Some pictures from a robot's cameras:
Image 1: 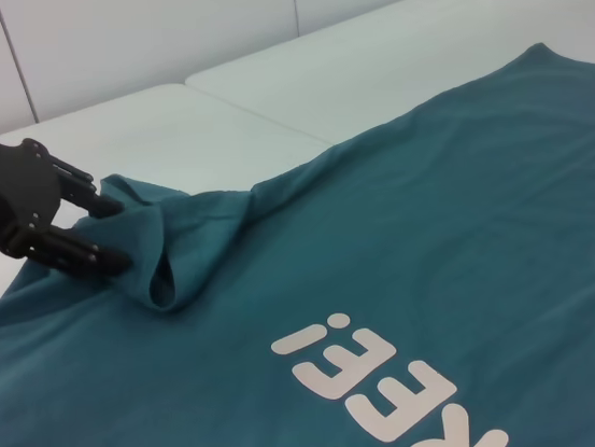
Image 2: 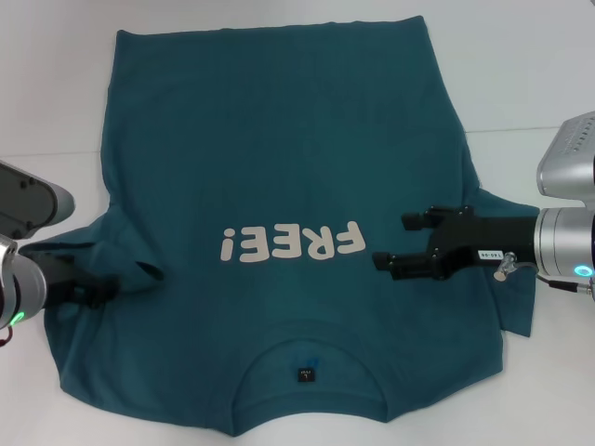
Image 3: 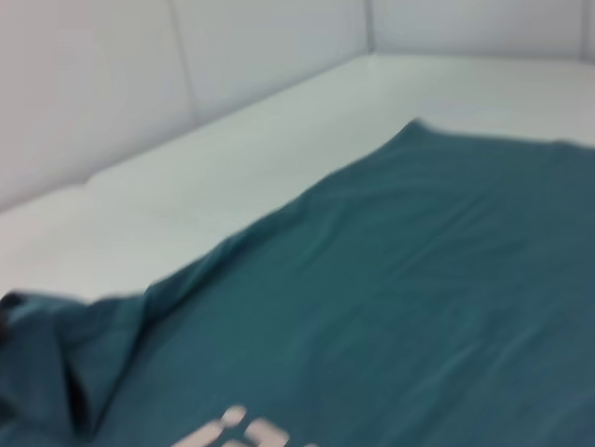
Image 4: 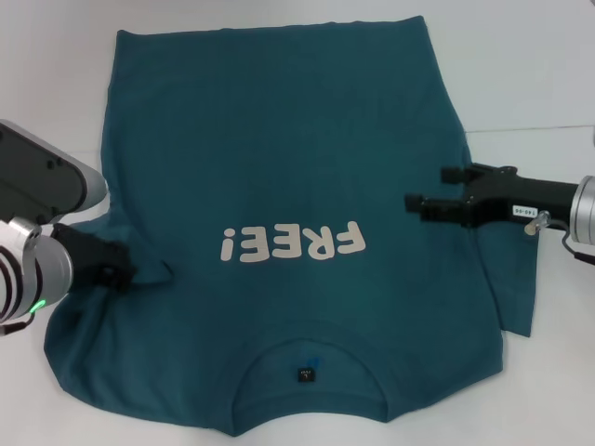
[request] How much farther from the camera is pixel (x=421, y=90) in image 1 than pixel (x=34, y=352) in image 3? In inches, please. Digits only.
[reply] 10.3
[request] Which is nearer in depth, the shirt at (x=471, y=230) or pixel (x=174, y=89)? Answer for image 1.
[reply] shirt at (x=471, y=230)
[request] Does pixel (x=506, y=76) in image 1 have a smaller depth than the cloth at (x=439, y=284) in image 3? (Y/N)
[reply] N
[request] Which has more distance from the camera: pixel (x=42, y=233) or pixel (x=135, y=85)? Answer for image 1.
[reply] pixel (x=135, y=85)
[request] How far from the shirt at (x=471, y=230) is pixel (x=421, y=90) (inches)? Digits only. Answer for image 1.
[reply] 11.3
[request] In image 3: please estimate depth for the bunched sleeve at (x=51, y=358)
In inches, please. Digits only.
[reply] 17.2
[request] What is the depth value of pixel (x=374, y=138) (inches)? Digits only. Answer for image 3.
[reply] 31.5
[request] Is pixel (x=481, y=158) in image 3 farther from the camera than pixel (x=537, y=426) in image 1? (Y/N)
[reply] Y
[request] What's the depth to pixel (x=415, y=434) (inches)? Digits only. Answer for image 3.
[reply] 14.3
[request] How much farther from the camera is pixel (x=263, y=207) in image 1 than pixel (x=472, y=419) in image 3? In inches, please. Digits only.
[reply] 5.7
